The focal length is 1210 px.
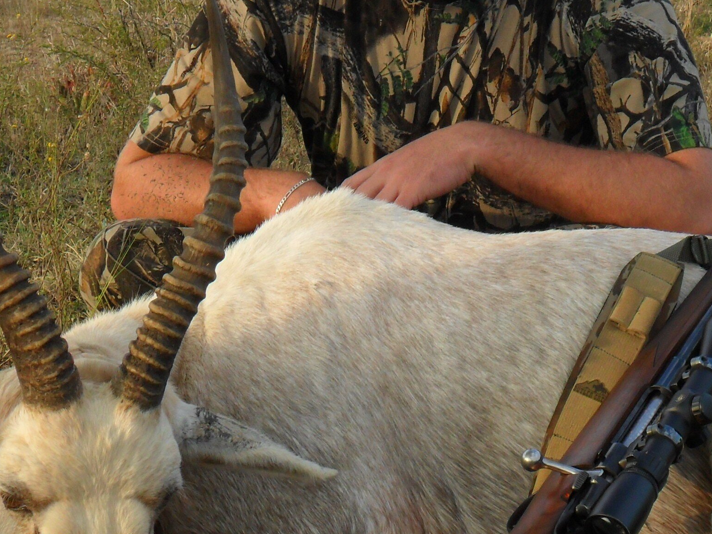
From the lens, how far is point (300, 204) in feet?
11.7

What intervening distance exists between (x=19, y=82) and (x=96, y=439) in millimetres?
5585

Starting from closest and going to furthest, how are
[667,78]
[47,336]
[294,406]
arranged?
1. [47,336]
2. [294,406]
3. [667,78]

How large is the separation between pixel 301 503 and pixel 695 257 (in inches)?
48.7

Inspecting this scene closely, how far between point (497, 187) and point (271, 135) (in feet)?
3.13

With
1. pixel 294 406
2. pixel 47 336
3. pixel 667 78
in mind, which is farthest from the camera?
pixel 667 78

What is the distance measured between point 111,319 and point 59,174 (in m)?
2.55

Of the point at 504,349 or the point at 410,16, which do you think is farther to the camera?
the point at 410,16

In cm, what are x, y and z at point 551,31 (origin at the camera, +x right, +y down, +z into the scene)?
(70, -84, 424)

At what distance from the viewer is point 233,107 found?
2.64 meters

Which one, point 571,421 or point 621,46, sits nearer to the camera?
point 571,421

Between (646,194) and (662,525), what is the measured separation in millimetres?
1180

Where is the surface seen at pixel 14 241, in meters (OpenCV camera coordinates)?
(-1.44, -0.11, 5.20)

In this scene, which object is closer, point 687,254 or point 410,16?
point 687,254

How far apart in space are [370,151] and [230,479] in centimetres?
171

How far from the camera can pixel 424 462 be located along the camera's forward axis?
317cm

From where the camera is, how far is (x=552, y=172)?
386cm

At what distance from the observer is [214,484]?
304cm

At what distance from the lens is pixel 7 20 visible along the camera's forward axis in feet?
32.4

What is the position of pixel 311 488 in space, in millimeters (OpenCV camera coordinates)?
(-109, 551, 3039)

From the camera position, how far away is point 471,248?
3.40m

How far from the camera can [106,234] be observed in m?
4.23

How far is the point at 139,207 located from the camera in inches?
169
